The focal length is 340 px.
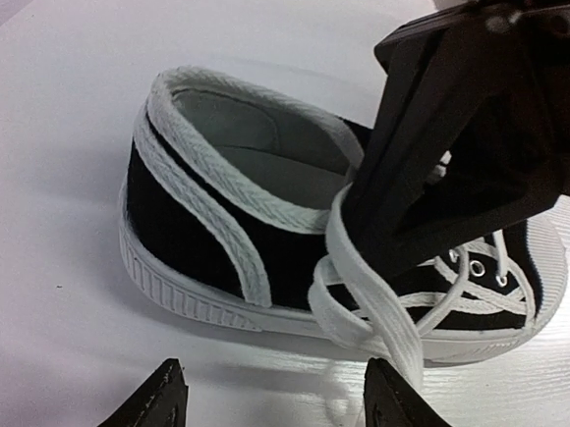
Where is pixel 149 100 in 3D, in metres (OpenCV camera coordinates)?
(-0.036, -0.030, 0.082)

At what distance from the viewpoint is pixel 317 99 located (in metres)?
0.23

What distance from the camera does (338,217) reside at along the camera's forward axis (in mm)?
91

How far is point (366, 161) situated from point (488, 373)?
14.9cm

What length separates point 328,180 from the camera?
0.452ft

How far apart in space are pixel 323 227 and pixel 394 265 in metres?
0.02

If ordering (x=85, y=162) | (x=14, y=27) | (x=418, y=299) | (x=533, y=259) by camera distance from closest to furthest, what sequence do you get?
(x=418, y=299)
(x=533, y=259)
(x=85, y=162)
(x=14, y=27)

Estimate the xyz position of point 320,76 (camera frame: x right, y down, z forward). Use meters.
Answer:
(0.029, -0.109, 0.250)

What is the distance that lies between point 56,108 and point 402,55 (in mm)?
212

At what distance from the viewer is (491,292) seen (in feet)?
0.41

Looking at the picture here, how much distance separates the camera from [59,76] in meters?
0.20

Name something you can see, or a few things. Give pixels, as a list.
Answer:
- laces (371,315)

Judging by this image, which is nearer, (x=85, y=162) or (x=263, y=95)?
(x=263, y=95)

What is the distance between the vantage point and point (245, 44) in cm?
25.5

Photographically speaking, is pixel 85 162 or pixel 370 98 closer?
pixel 85 162

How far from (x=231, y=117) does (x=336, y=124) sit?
36 millimetres

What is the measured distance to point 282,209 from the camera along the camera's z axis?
8.9cm

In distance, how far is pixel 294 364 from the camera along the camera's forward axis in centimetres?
13.7
